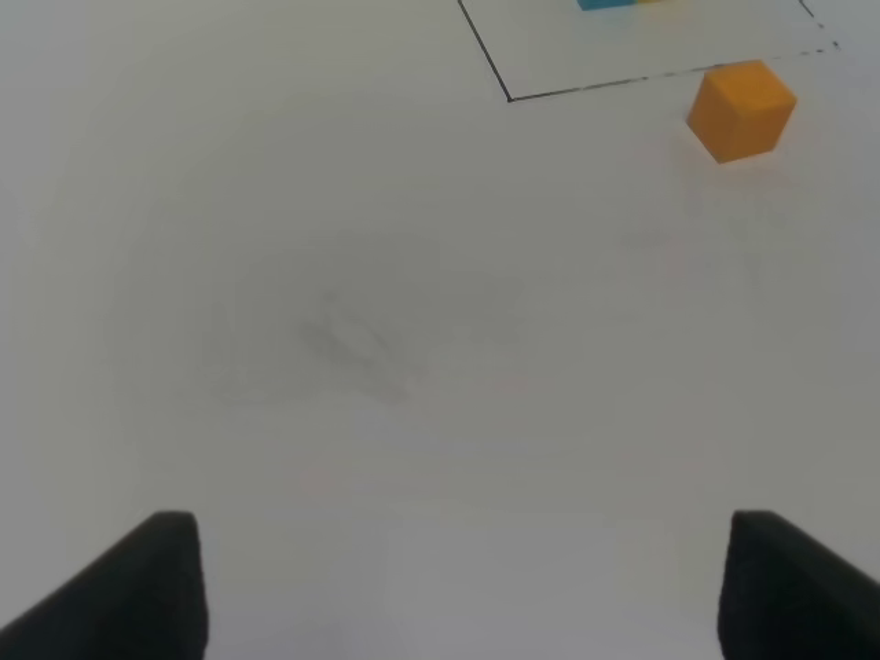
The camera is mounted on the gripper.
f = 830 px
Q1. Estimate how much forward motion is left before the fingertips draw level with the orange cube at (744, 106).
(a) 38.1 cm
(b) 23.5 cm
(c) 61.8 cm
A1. a

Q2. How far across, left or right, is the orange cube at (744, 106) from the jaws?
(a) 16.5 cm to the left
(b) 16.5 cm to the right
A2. b

